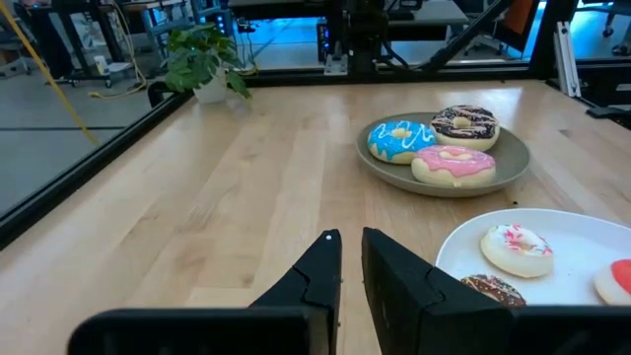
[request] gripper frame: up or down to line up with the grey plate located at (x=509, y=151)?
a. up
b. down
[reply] b. down
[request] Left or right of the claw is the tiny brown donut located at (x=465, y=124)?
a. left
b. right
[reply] b. right
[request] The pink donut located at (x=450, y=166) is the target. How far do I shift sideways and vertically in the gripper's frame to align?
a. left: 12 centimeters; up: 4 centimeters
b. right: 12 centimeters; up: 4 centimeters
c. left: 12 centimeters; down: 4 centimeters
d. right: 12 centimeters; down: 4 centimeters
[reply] d. right: 12 centimeters; down: 4 centimeters
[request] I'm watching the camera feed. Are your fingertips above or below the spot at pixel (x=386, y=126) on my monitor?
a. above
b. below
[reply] b. below
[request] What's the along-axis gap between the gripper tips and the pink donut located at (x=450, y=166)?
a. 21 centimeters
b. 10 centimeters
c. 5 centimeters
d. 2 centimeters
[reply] a. 21 centimeters
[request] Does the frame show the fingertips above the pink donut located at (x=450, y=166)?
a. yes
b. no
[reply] b. no
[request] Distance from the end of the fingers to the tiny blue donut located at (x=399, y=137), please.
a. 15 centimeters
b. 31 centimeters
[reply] b. 31 centimeters
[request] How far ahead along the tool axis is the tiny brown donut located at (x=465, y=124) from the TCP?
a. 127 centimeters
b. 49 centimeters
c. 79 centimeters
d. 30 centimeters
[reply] d. 30 centimeters
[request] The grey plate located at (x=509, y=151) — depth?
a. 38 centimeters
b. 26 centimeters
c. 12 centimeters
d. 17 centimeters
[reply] a. 38 centimeters
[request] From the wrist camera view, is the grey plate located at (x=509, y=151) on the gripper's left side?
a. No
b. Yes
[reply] a. No
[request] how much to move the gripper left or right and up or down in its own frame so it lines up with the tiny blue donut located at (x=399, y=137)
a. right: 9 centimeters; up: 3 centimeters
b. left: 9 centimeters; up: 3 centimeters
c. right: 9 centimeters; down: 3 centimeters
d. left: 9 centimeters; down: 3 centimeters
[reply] c. right: 9 centimeters; down: 3 centimeters
